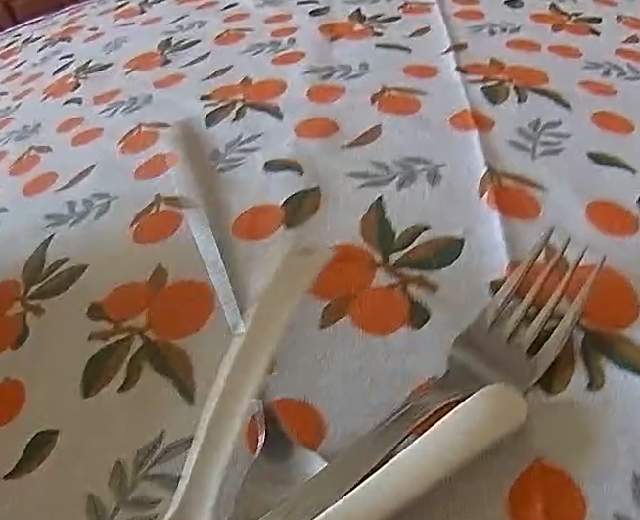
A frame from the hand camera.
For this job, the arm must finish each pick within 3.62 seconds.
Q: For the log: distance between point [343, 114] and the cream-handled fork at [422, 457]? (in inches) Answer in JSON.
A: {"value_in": 7.5}
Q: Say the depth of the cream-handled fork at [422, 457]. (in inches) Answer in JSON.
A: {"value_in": 5.2}
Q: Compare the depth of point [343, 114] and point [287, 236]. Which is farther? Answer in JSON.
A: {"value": "point [343, 114]"}
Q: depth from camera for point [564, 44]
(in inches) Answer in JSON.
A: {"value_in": 13.0}
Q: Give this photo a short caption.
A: Cutlery on a patterned tablecloth
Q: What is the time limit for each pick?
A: Each pick must be finished within 3.62 seconds.
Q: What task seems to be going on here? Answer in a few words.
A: Handling cutlery on a table
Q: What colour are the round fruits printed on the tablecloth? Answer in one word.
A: Orange
